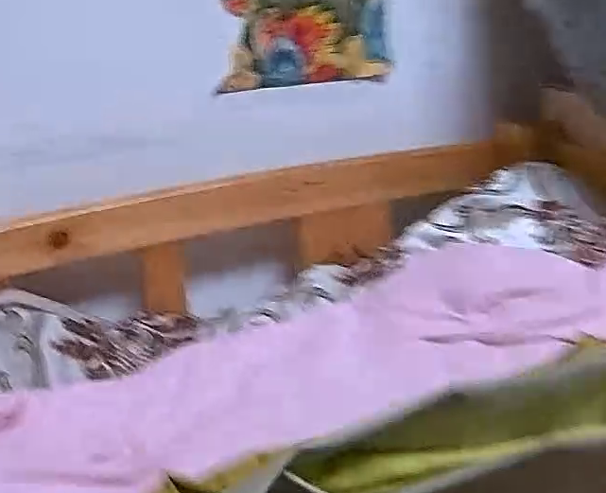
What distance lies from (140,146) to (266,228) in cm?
17.4

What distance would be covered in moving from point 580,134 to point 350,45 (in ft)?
1.072

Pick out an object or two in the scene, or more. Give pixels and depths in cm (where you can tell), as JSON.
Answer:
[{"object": "wooden headboard rail", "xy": [96, 236], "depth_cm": 71.8}, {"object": "jacket", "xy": [598, 482]}]

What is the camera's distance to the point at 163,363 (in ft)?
2.285

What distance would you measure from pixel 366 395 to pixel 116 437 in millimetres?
226

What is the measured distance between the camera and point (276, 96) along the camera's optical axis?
0.842 metres

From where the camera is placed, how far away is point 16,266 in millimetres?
688

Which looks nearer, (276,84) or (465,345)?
(465,345)

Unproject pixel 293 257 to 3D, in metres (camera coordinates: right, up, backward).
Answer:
(-0.011, -0.014, -0.856)

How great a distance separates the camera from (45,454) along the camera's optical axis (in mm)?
549

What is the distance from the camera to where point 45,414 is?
0.606 metres

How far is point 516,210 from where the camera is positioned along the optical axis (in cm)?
77.8

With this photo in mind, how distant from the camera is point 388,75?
2.949 feet

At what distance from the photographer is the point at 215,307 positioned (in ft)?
2.733

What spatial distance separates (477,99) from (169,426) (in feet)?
2.076

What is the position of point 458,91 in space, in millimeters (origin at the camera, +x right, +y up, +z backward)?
(217, 216, -950)

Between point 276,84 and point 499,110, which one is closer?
point 276,84
